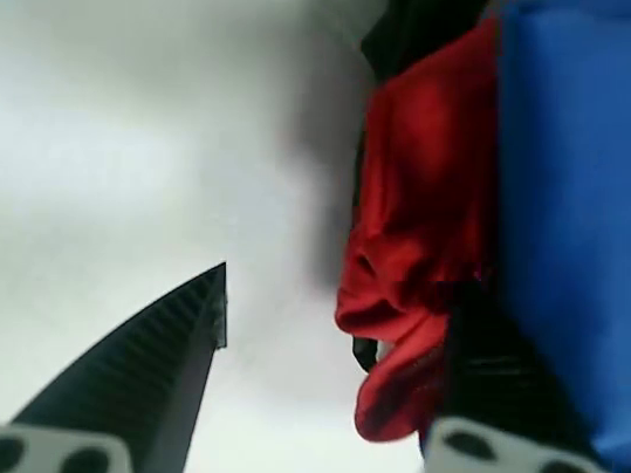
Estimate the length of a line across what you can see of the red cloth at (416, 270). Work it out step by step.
True size ≈ 9.4 cm
Edges: (390, 439), (452, 43)
Apparent size = √((452 - 390)² + (439 - 43)²) = 401 px
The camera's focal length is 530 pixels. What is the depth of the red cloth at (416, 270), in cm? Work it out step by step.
Distance = focal length · true size / apparent size = 530 · 9.4 / 401 = 12.4 cm
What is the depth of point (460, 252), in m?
0.11
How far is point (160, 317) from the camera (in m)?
0.11
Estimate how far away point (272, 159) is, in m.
0.16
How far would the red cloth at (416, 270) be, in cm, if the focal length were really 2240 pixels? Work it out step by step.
Distance = focal length · true size / apparent size = 2240 · 9.4 / 401 = 52.5 cm
